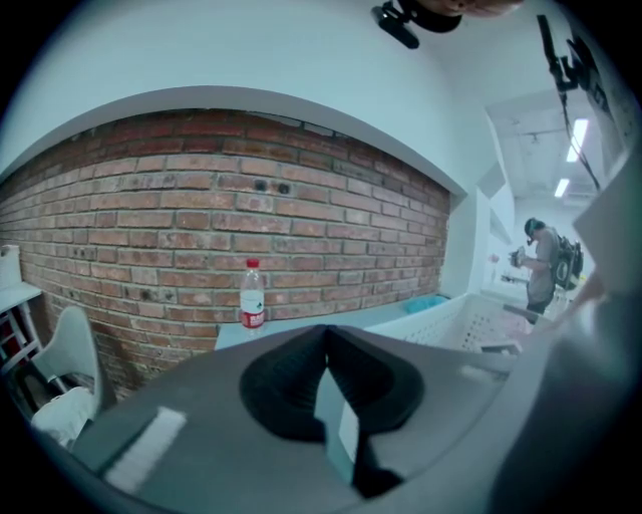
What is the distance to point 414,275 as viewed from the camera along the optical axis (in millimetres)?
752

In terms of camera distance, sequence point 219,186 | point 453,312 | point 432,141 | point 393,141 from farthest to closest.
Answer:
point 432,141 > point 393,141 > point 219,186 > point 453,312

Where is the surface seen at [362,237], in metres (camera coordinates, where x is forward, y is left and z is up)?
(0.581, -0.157, 0.059)

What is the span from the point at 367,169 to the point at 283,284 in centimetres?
54.2

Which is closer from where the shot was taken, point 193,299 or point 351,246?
point 193,299

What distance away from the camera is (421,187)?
693 millimetres

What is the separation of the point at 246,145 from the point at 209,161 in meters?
0.12

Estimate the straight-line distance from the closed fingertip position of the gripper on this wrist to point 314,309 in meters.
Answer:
0.46

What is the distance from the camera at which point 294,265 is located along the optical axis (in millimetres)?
491

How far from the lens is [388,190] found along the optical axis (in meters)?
0.60

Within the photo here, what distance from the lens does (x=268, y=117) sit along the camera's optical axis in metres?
0.38

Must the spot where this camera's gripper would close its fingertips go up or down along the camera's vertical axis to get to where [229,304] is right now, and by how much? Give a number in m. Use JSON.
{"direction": "down", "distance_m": 0.113}

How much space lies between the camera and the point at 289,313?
506 millimetres

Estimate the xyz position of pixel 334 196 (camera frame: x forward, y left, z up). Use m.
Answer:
(0.513, -0.042, 0.198)

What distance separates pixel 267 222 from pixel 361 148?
0.47 m

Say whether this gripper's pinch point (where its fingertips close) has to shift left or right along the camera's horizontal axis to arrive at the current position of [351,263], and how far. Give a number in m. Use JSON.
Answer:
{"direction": "right", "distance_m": 0.104}

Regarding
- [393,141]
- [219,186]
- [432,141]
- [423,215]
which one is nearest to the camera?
[219,186]

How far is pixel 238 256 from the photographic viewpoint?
0.42 meters

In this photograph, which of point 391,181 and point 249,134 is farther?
point 391,181

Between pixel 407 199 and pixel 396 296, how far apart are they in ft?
1.61

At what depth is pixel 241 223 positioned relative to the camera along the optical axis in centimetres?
41.1

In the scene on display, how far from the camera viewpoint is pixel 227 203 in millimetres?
387

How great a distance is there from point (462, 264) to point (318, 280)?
37.20 inches

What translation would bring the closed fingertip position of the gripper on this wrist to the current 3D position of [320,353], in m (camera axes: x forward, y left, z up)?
(-0.015, 0.010, -0.018)

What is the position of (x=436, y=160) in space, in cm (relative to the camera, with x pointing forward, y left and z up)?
(52.0, -51.1, 41.4)

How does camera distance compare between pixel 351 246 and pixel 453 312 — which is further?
pixel 351 246

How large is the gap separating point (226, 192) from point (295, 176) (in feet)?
0.71
